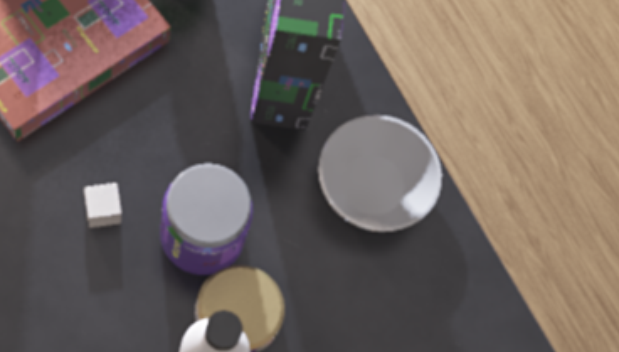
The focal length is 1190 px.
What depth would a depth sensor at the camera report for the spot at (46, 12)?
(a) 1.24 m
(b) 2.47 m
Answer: a
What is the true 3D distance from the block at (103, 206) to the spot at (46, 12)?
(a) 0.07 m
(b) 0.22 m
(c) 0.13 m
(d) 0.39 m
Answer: b
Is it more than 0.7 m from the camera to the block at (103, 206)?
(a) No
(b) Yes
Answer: b
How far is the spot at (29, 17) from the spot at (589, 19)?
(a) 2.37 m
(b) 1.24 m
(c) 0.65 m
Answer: b
